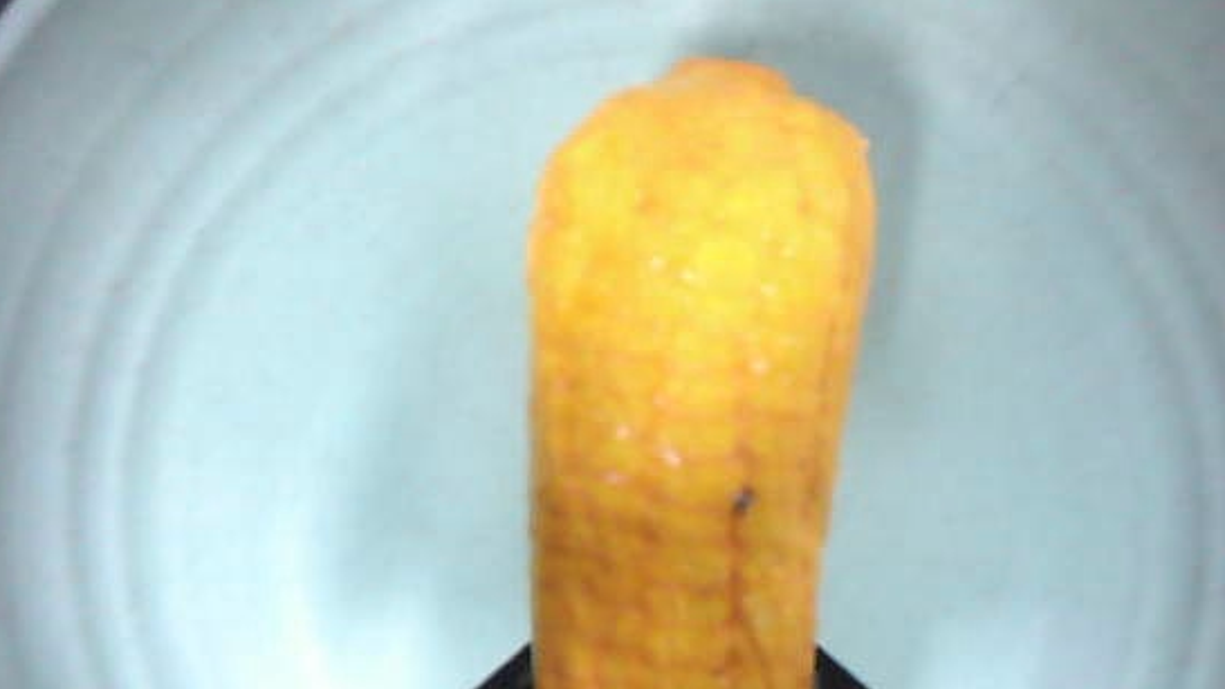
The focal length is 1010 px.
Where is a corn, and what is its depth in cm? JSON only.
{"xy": [696, 524], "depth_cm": 9.4}
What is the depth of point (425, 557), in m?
0.150
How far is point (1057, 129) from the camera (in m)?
0.136
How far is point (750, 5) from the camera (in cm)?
13.5
